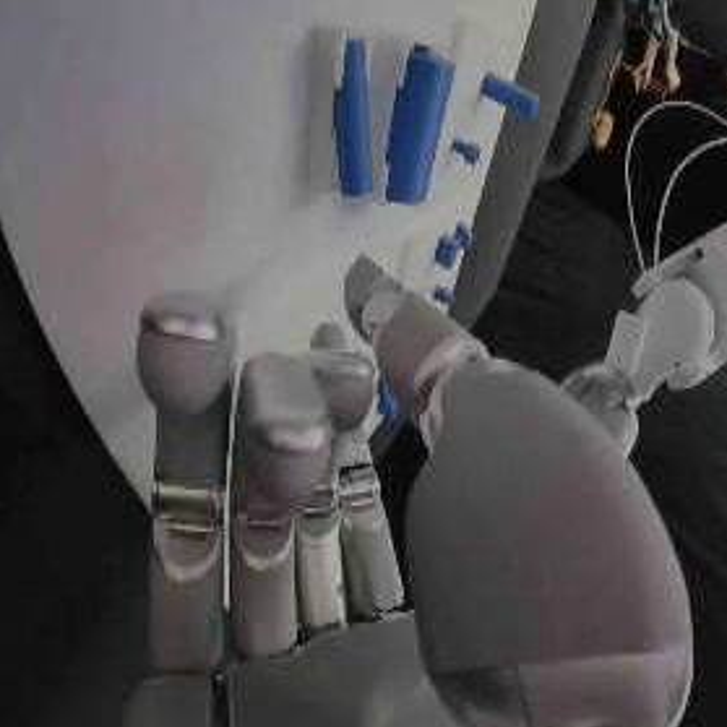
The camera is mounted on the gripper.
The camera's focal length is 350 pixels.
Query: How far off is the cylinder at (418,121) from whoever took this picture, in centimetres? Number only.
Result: 14.9
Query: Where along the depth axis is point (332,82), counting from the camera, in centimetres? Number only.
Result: 13.4
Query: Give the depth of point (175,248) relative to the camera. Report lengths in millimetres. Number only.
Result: 113
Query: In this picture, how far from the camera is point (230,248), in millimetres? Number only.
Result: 135
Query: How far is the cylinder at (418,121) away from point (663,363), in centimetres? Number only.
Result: 29.9
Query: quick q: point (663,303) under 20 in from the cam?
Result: yes
